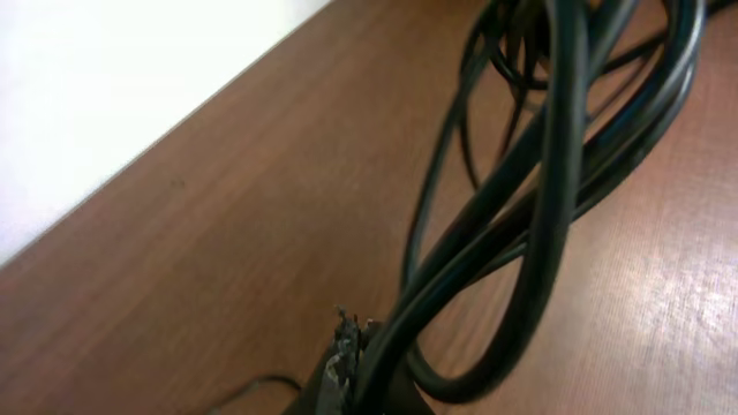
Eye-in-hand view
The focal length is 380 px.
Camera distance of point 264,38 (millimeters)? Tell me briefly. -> Close to 533 mm.
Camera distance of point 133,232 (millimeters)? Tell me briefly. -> Close to 368 mm.
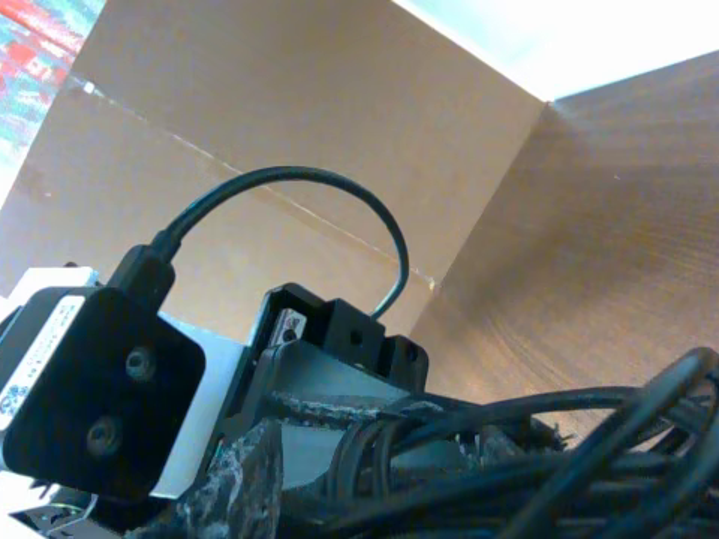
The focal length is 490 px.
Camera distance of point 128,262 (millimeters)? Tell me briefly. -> Close to 135 mm.
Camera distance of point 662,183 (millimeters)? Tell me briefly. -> Close to 493 mm.
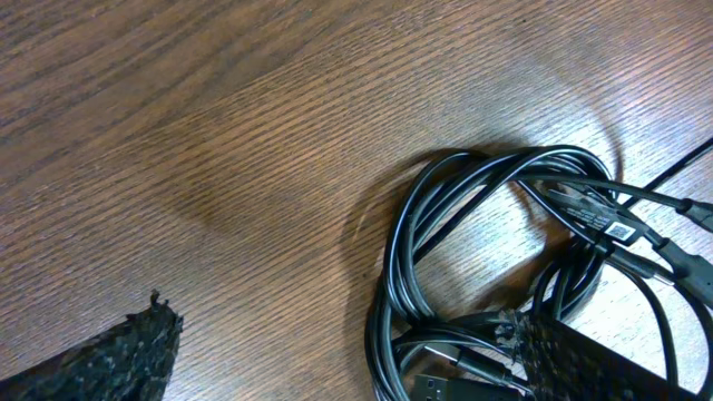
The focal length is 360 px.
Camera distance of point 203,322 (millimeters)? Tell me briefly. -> Close to 125 mm.
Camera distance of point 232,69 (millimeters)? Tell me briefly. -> Close to 114 mm.
